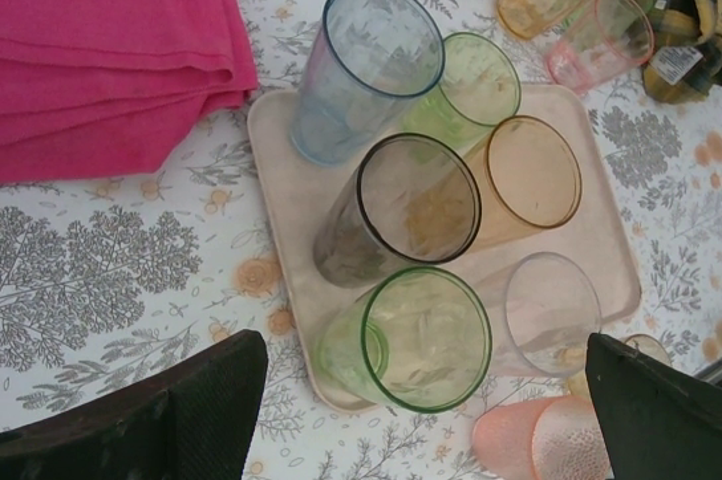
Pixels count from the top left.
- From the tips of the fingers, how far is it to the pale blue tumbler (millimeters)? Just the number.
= 267
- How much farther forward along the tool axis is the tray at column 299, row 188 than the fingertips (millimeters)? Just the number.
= 246
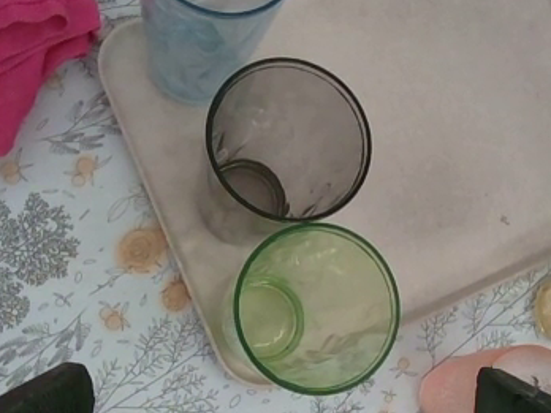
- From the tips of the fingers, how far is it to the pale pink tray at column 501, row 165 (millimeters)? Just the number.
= 404
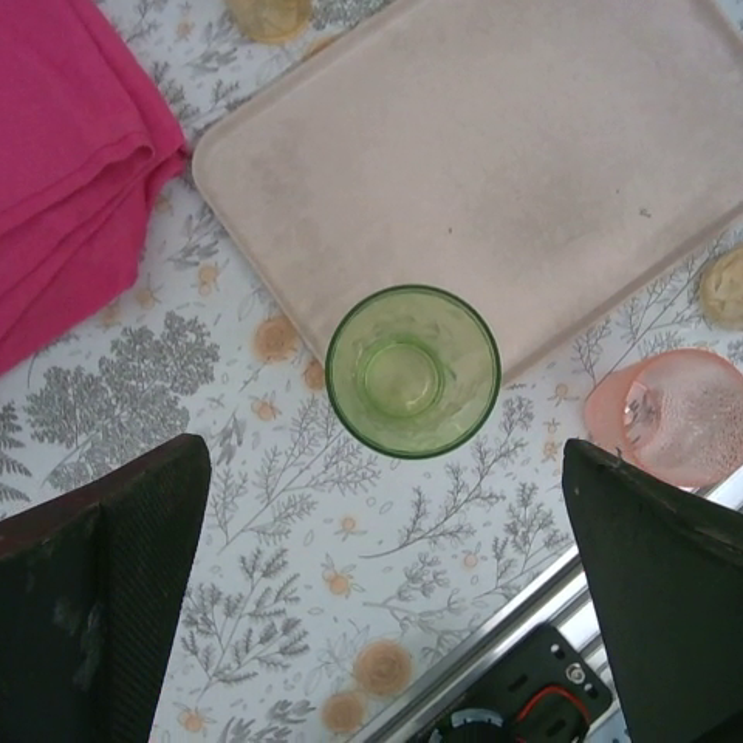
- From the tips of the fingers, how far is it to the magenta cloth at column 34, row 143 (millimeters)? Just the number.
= 385
